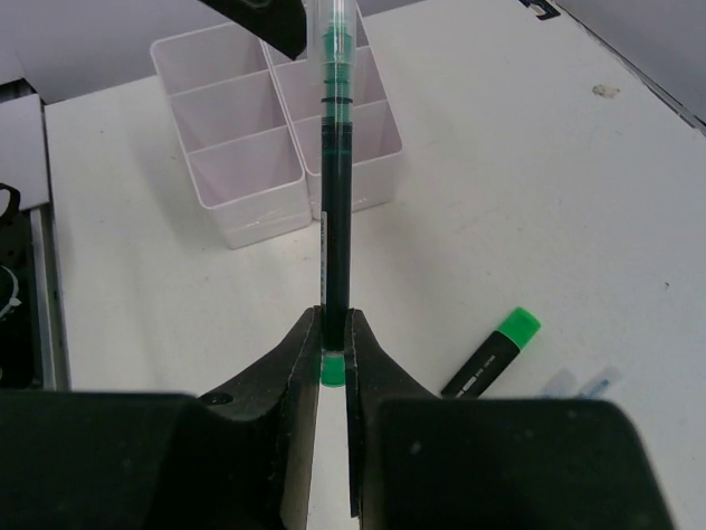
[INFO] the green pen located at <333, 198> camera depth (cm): 14.1
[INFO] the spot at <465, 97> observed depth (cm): 53.8
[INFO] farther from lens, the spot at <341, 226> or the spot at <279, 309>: spot at <279, 309>
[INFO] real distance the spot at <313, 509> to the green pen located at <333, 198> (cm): 27.3
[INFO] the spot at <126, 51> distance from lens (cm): 59.4
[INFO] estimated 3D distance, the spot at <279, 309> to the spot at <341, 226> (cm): 27.5
